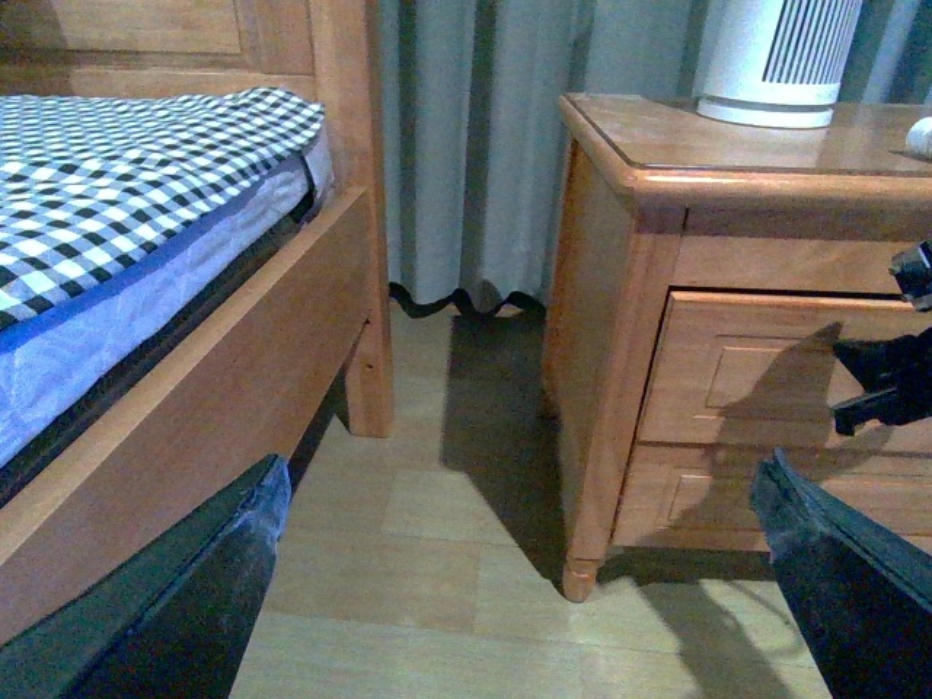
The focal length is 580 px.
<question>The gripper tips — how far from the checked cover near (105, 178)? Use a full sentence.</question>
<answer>From the fingertips, the distance to the checked cover comes to 0.351 m.</answer>
